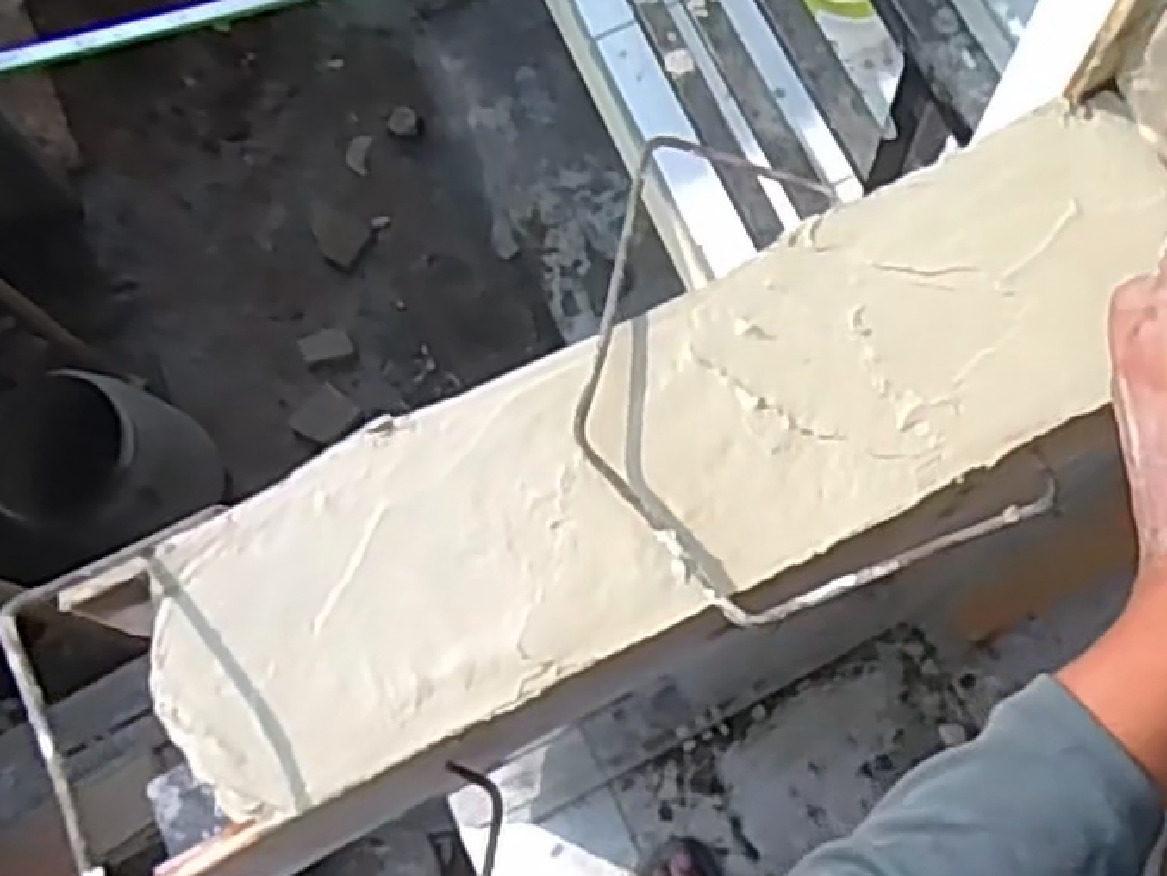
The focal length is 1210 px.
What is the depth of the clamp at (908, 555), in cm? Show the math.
Edges: (650, 137), (965, 545)
Real size ≈ 19.6 cm
Size in the image = √((965 - 650)² + (545 - 137)²) = 515 px
Depth = focal length × real size / size in the image = 1210 × 19.6 / 515 = 46.1 cm
